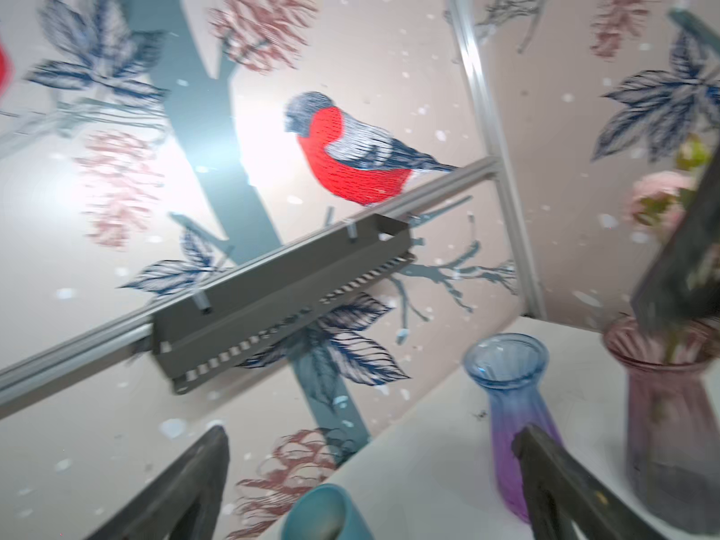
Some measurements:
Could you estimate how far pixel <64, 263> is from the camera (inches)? 17.8 inches
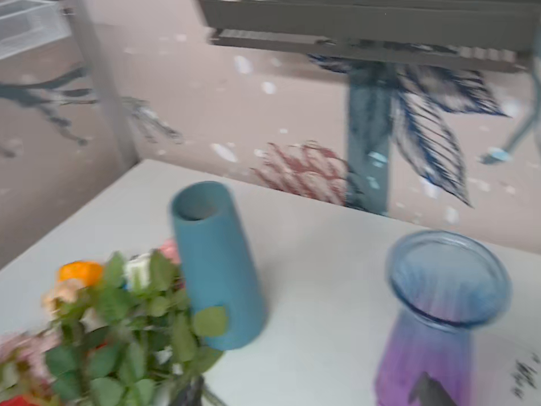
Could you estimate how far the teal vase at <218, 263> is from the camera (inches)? 17.9 inches
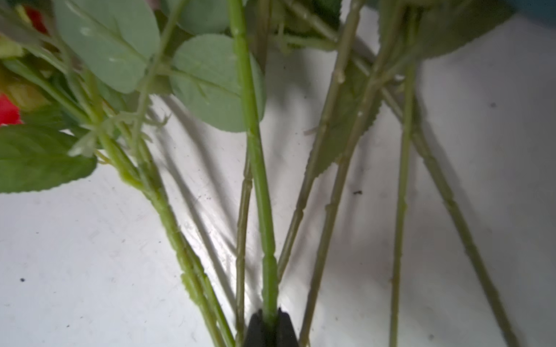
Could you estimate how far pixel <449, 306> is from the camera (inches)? 4.4 inches
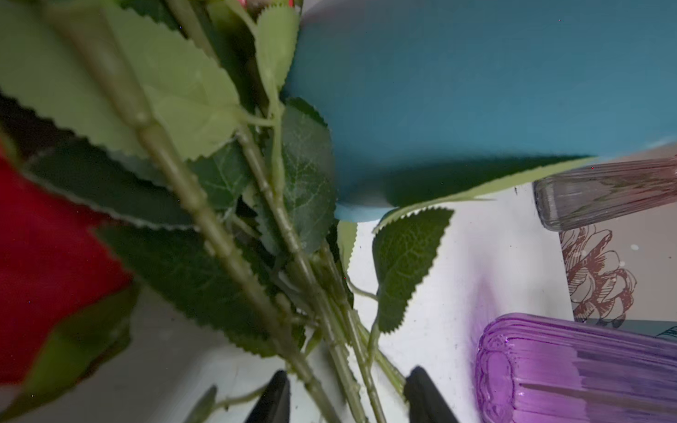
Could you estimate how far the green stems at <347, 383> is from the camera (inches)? 5.0 inches
